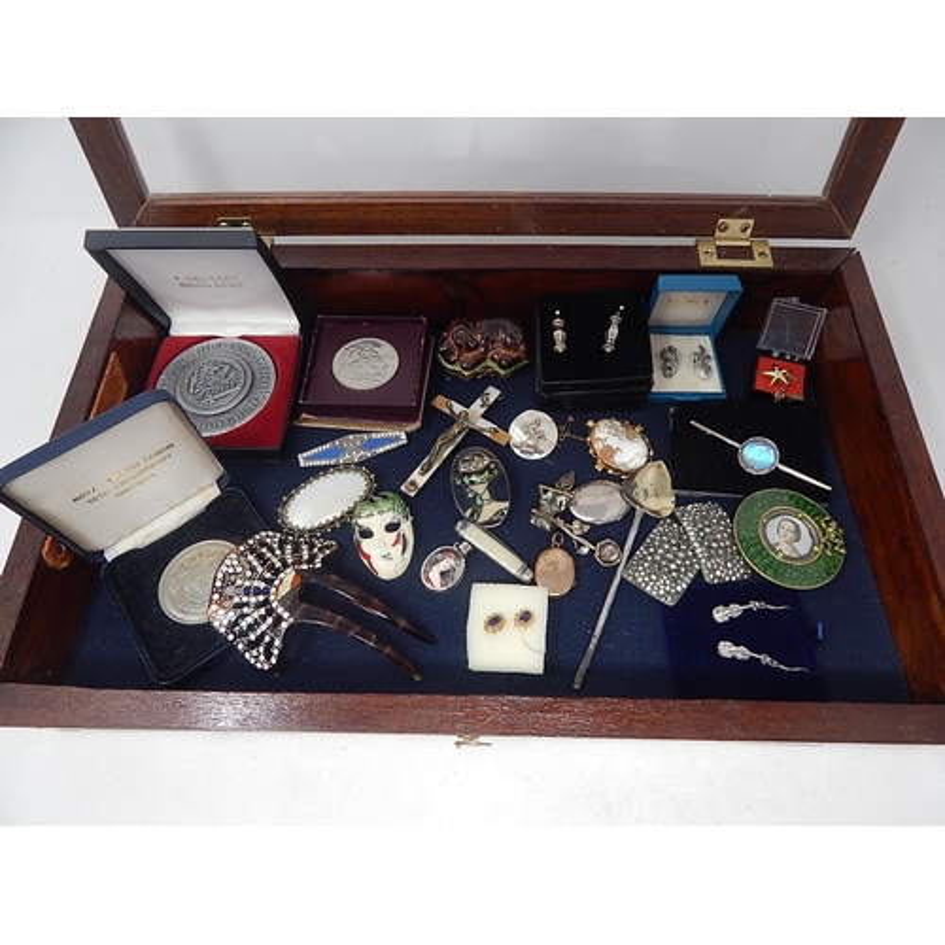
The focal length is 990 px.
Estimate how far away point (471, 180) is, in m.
0.530
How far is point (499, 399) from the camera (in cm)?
55.2
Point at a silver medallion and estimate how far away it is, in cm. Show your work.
Pixel: (220, 382)
Opposite edges: (157, 388), (274, 377)
Size in pixels = √((274 − 157)² + (388 − 377)²) = 118 px
Actual size ≈ 6.4 cm
Distance from the camera = focal length × actual size ÷ size in pixels = 990 × 6.4 ÷ 118 = 53.7 cm
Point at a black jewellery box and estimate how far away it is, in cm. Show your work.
Pixel: (214, 327)
Opposite edges: (157, 229), (278, 458)
Size in pixels = √((278 − 157)² + (458 − 229)²) = 259 px
Actual size ≈ 13.9 cm
Distance from the camera = focal length × actual size ÷ size in pixels = 990 × 13.9 ÷ 259 = 53.1 cm
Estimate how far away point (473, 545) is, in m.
0.504
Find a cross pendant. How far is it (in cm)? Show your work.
Pixel: (456, 435)
Opposite edges: (401, 490), (498, 390)
Size in pixels = √((498 − 401)² + (490 − 390)²) = 139 px
Actual size ≈ 7.4 cm
Distance from the camera = focal length × actual size ÷ size in pixels = 990 × 7.4 ÷ 139 = 52.7 cm
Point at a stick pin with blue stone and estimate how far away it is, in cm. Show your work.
Pixel: (760, 456)
Opposite edges: (690, 422), (830, 490)
Size in pixels = √((830 − 690)² + (490 − 422)²) = 156 px
Actual size ≈ 8.2 cm
Distance from the camera = focal length × actual size ÷ size in pixels = 990 × 8.2 ÷ 156 = 52.0 cm
